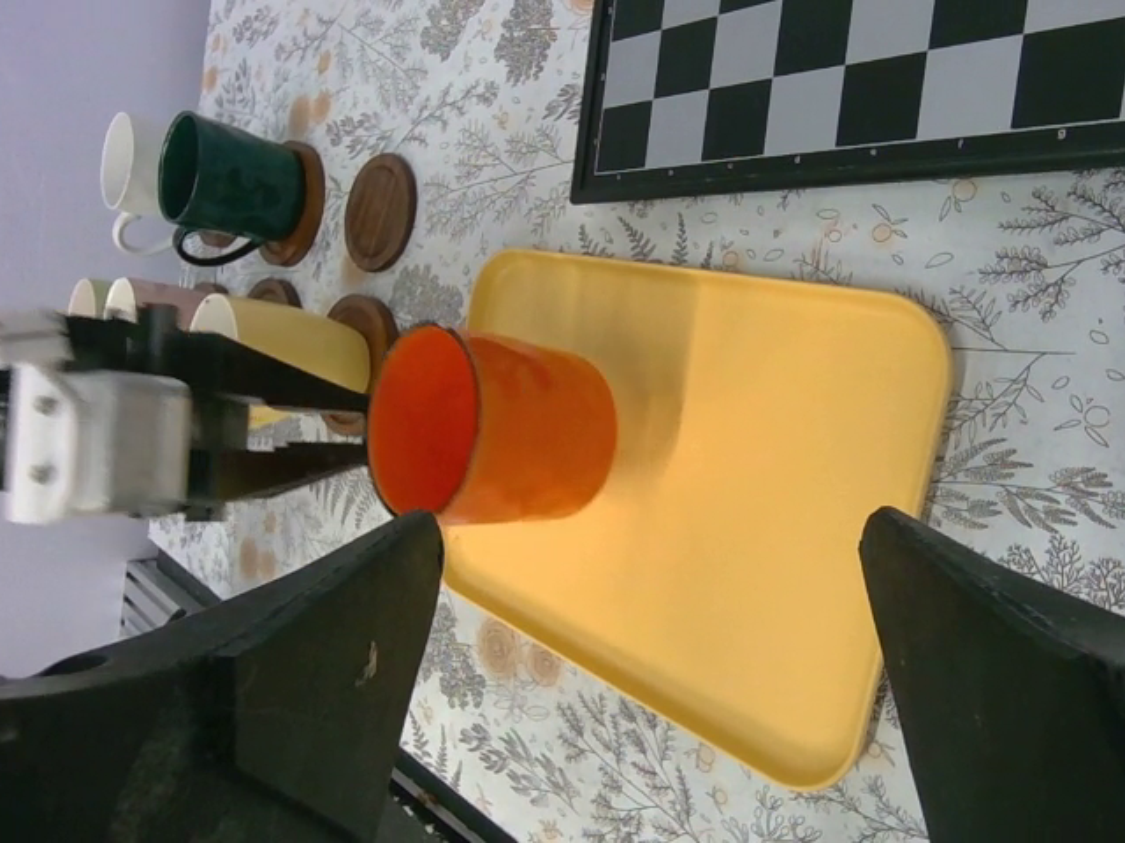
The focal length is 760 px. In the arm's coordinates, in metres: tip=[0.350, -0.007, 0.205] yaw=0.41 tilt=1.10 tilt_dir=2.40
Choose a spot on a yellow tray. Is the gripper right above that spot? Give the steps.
Yellow tray: at (693, 589)
Where the gripper would land: (967, 504)
Offset right in the image ≈ -0.134 m
Offset up in the image ≈ -0.043 m
Image right, in the arm's axes = (cos(yaw), sin(yaw)) = (cos(0.41), sin(0.41)) = (0.917, 0.399)
Image up, in the arm's axes = (-sin(yaw), cos(yaw)) = (-0.399, 0.917)
Move = offset right * image right + offset up * image up = -0.134 * (0.917, 0.399) + (-0.043) * (-0.399, 0.917) = (-0.106, -0.093) m
Target = tip + move = (0.350, -0.007) + (-0.106, -0.093) = (0.244, -0.100) m
Length of the move = sqrt((-0.106)^2 + (-0.093)^2) = 0.141 m
Lined up (within 0.02 m)? 0.141 >= 0.02, so no
